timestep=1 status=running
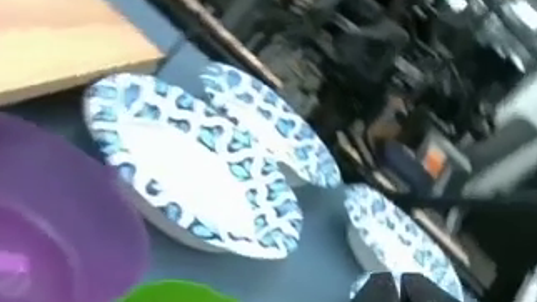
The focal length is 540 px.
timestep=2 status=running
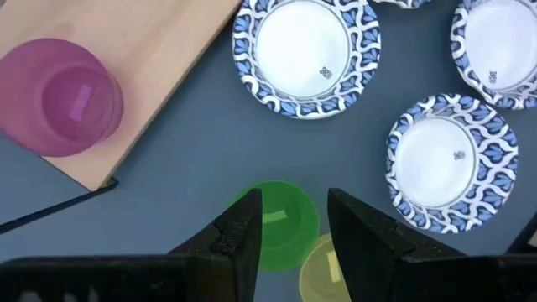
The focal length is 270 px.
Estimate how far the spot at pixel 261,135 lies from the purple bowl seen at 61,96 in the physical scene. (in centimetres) around 24.6 cm
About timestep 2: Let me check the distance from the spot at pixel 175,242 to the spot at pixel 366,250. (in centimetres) around 36.9 cm
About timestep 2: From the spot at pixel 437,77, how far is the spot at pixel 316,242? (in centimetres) around 30.3 cm
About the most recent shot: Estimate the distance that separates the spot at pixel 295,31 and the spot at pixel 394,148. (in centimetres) around 20.7 cm
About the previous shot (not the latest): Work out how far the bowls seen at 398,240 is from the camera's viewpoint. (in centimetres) around 67.4 cm
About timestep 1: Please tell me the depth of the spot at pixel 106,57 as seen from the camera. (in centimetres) around 44.1 cm
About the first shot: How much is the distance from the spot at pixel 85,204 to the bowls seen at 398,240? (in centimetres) around 44.7 cm
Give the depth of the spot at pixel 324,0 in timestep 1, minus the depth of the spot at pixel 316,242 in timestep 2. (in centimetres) 22.0 cm
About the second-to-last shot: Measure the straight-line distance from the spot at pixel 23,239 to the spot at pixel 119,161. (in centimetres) around 7.3 cm
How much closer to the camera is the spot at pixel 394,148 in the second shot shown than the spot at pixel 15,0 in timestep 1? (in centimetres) 5.5 cm
